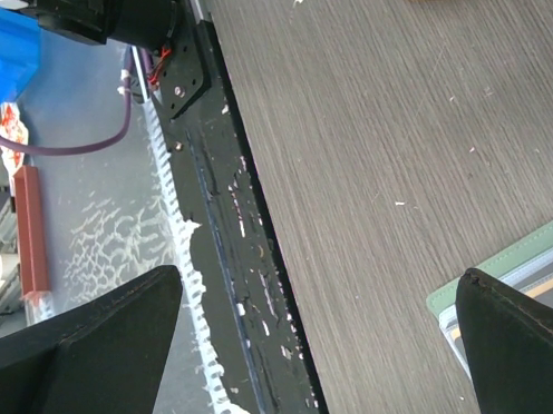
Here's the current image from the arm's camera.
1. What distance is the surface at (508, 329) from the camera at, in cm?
Around 10.3 cm
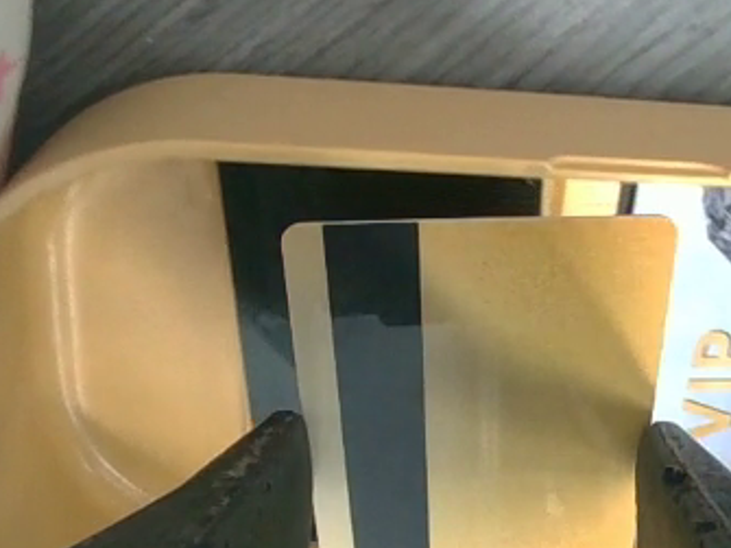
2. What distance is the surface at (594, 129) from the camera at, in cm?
Around 13.3 cm
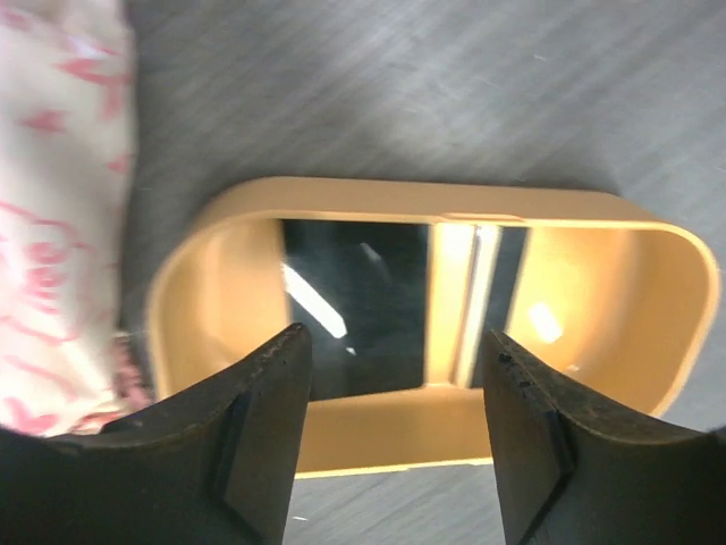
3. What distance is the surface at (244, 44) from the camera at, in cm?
Around 15.3 cm
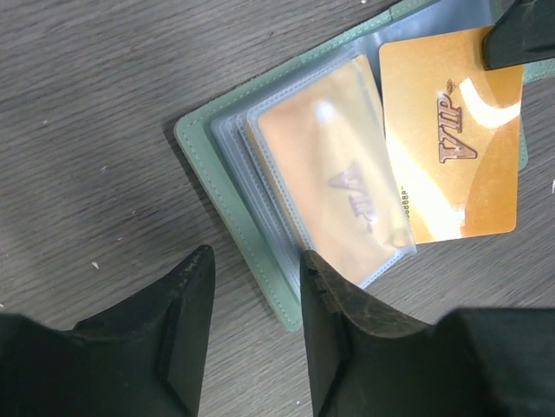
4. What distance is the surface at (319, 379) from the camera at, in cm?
Around 9.6 cm
